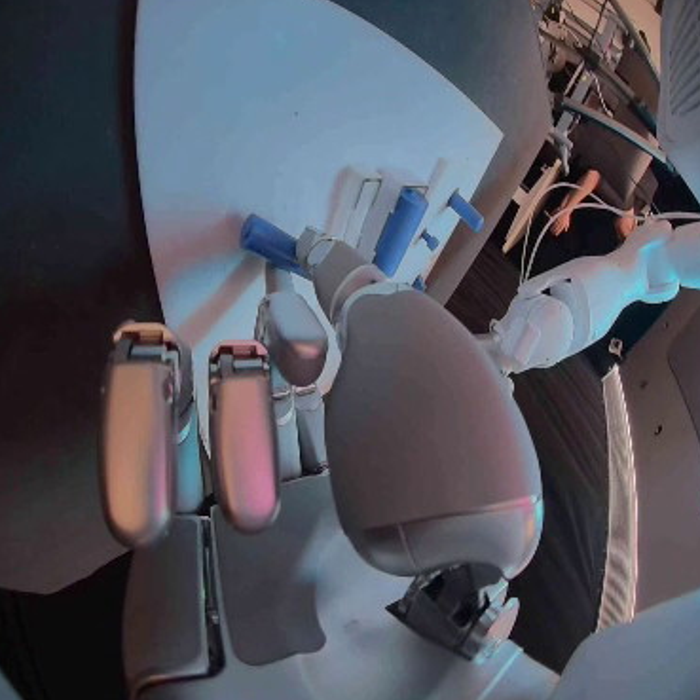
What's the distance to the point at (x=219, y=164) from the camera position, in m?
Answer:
The camera is 0.083 meters from the point at (x=219, y=164).
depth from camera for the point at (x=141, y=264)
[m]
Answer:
Depth: 0.087 meters.
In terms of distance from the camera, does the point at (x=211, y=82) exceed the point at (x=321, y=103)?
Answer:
Nope.
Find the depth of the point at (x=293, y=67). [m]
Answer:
Depth: 0.075 meters.
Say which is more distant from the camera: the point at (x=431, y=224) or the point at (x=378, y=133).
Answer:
Looks like the point at (x=431, y=224).
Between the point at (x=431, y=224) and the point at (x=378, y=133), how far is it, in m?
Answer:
The distance is about 0.155 meters.
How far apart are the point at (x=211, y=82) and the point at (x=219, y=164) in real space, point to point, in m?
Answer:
I get 0.027 meters.
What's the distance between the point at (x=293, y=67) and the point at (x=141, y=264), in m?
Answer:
approx 0.094 meters
